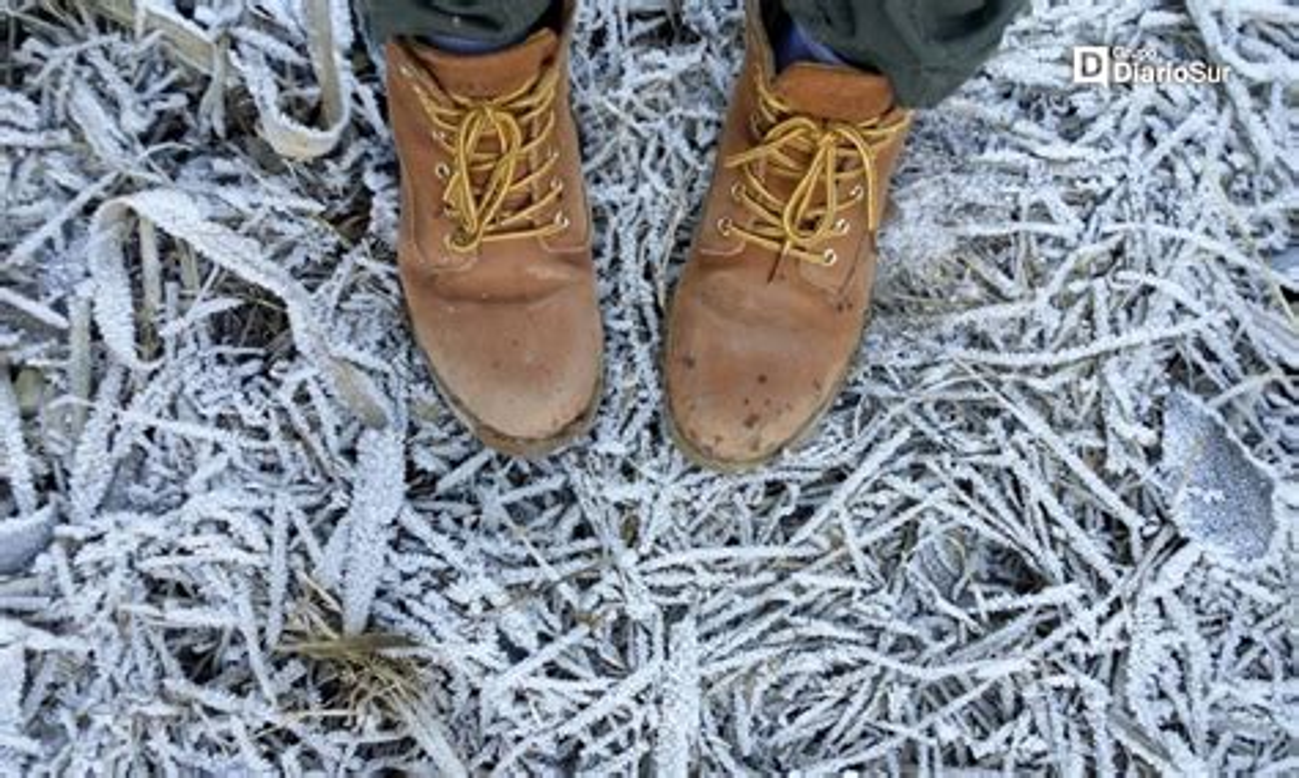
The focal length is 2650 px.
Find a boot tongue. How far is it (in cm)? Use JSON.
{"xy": [489, 67], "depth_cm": 137.8}
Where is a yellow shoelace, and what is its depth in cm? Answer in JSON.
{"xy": [812, 173], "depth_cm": 145.6}
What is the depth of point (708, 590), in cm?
152.5
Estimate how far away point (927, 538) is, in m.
1.542
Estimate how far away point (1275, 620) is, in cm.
154.5
